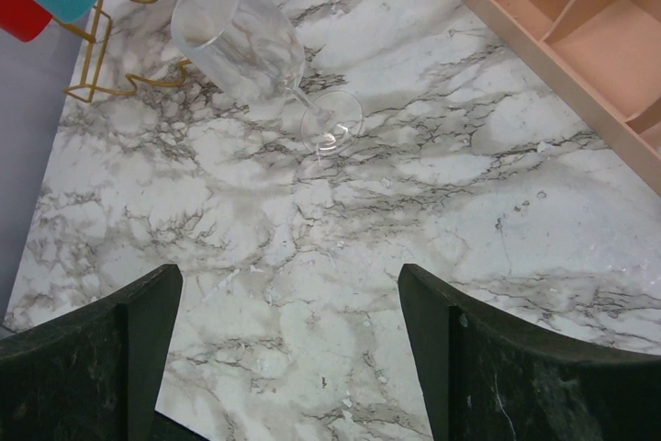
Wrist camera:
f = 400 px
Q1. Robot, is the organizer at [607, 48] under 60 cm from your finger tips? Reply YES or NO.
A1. YES

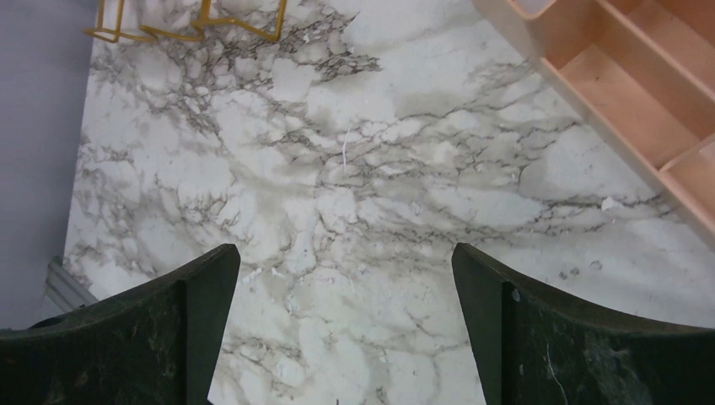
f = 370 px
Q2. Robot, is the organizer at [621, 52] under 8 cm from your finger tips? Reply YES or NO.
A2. NO

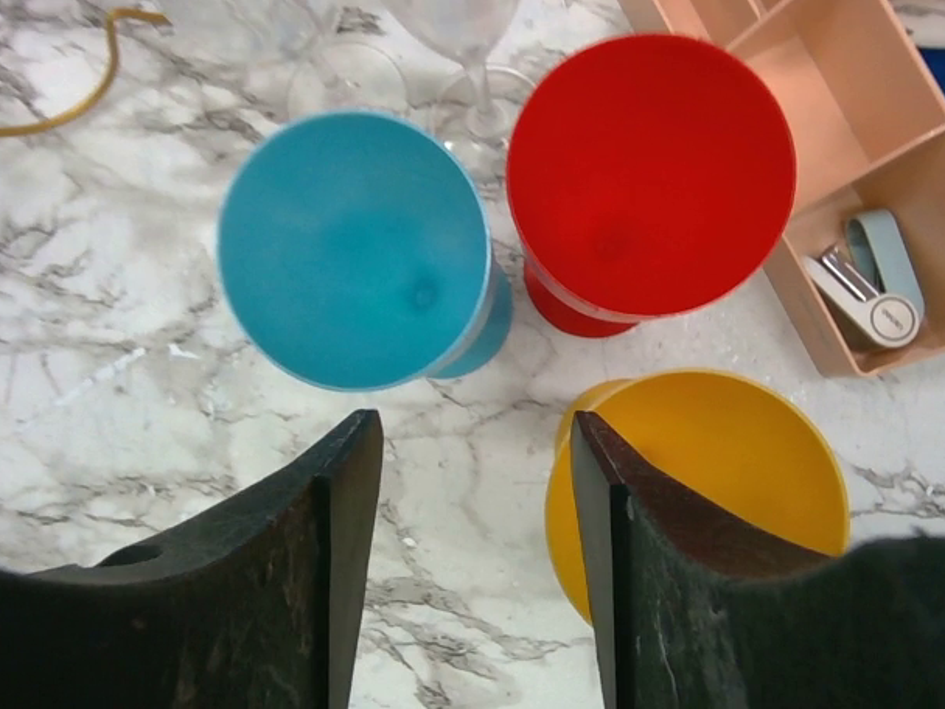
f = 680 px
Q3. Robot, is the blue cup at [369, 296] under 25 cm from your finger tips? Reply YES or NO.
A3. YES

